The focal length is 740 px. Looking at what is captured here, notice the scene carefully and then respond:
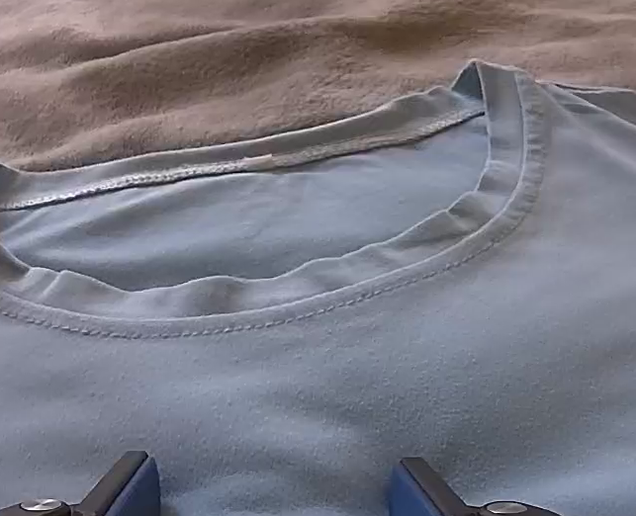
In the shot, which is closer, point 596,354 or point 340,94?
point 596,354

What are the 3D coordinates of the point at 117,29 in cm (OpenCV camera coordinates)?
(-10.4, -12.2, 37.1)

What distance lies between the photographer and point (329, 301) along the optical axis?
19.9 centimetres

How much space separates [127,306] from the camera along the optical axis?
200 mm

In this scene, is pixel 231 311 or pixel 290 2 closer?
pixel 231 311

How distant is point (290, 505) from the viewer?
14.9cm

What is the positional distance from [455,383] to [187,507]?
0.069 metres

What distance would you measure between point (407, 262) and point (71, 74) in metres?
0.199

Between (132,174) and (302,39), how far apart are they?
0.117m

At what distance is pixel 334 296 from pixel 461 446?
5.9 cm

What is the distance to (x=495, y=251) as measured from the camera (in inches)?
8.40

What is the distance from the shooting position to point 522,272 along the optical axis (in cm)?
20.5

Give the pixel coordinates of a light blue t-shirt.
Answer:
(471, 345)

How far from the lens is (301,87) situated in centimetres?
30.1

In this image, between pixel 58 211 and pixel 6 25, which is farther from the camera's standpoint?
pixel 6 25

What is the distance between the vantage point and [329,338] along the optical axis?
18.7 cm

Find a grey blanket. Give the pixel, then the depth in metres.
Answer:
[174, 48], 0.332 metres

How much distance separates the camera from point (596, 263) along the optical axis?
8.14 inches

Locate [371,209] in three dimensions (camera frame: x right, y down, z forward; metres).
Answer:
(0.017, -0.015, 0.233)
